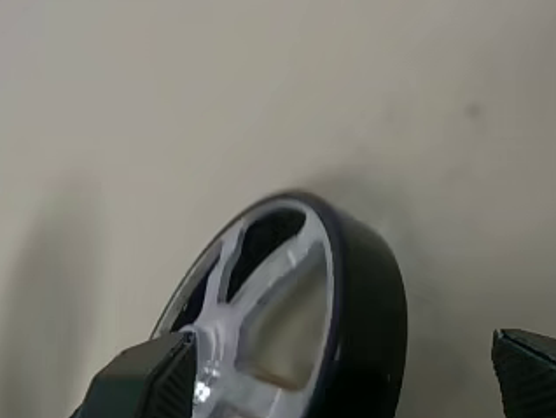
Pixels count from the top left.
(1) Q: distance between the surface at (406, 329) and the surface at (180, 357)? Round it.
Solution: around 0.05m
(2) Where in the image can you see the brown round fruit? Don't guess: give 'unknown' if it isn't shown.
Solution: unknown
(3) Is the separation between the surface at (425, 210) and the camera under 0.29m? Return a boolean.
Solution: true
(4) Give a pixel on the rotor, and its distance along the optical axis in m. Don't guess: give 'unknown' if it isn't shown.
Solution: (287, 390), 0.12m
